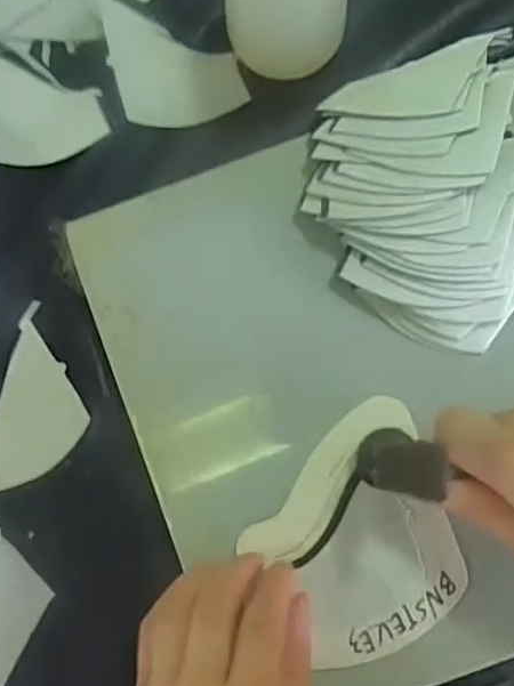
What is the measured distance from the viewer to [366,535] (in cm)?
32.5

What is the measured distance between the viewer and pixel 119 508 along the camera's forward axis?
1.176ft

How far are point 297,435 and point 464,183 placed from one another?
0.483 feet

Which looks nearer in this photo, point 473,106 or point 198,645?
point 198,645

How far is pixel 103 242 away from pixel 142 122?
0.255ft

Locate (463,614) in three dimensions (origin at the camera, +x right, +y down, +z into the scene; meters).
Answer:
(0.108, 0.142, 0.334)

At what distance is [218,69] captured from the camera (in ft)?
1.24

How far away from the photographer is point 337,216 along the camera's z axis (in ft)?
1.07

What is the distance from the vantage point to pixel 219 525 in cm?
32.5

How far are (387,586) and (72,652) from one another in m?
0.17

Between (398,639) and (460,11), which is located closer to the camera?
(398,639)

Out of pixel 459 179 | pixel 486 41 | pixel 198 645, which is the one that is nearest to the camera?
pixel 198 645

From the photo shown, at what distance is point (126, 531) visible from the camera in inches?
14.11

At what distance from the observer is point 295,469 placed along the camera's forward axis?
0.33 metres

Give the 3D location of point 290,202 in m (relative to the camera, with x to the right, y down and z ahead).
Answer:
(0.018, -0.073, 0.349)

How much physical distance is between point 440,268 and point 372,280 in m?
0.03

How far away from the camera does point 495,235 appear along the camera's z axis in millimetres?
320

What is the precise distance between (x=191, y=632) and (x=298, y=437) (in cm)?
10.7

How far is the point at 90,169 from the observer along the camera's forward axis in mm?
375

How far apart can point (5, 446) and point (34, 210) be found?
5.18 inches

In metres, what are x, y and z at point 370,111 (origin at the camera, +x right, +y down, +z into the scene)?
(0.058, -0.118, 0.339)

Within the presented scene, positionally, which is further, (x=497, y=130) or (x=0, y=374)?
(x=0, y=374)

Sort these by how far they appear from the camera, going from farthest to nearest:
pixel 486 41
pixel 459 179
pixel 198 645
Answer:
pixel 486 41
pixel 459 179
pixel 198 645
